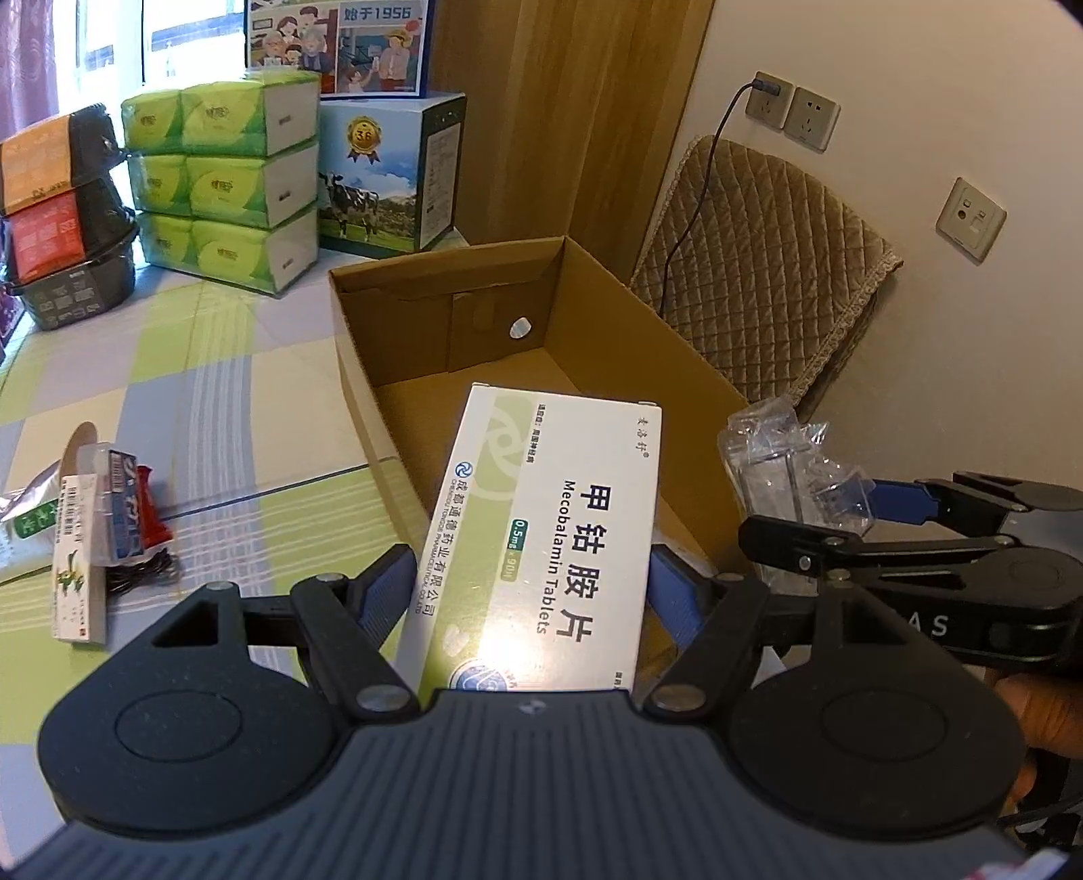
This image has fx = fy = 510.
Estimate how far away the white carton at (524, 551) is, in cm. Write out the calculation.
Real size ≈ 6.7 cm
Opposite edges: (426, 540), (647, 565)
Apparent size = √((647 - 426)² + (565 - 540)²) = 222 px
Distance from the camera = focal length × real size / apparent size = 510 × 6.7 / 222 = 15.4 cm
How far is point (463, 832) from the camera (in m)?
0.038
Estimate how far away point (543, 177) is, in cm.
77.2
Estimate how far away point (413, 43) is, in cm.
42.8
